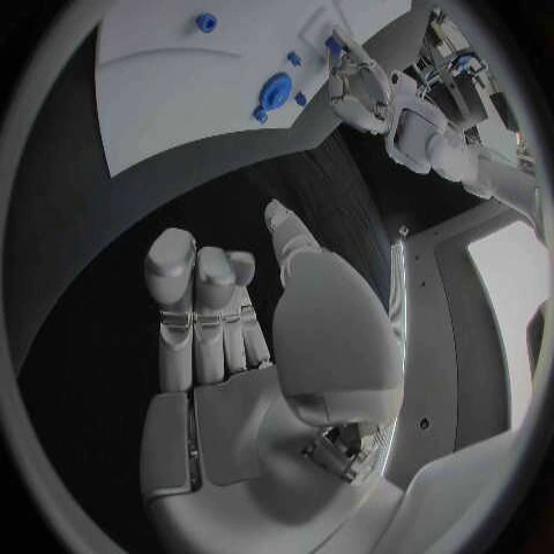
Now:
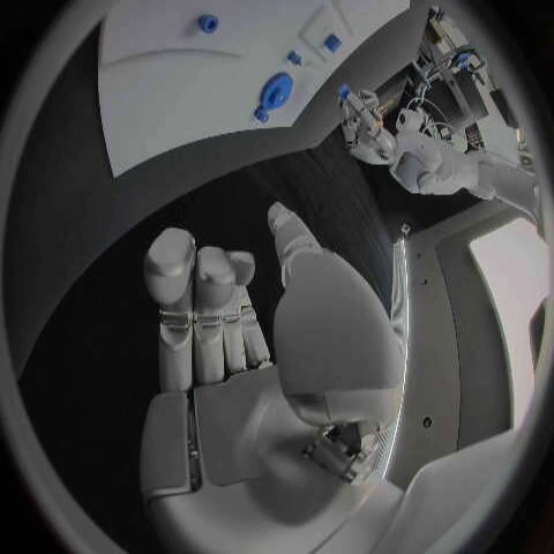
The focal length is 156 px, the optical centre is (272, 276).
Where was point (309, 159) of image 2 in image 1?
[309, 161]
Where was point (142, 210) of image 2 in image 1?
[140, 210]
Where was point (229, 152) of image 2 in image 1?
[227, 153]
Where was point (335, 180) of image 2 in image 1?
[334, 181]
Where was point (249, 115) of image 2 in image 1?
[248, 116]
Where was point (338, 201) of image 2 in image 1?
[337, 202]
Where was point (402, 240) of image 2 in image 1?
[400, 242]
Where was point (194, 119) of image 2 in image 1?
[192, 119]
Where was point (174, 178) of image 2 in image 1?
[173, 178]
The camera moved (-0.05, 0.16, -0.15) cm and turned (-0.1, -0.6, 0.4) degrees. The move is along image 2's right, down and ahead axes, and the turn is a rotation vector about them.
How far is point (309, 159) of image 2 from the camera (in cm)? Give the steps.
In image 1: (309, 161)
Lens distortion: too large to triangulate
Depth by eye ≈ 119.3 cm
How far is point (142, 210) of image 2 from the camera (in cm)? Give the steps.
In image 1: (140, 210)
Lens distortion: too large to triangulate
Depth by eye ≈ 19.6 cm
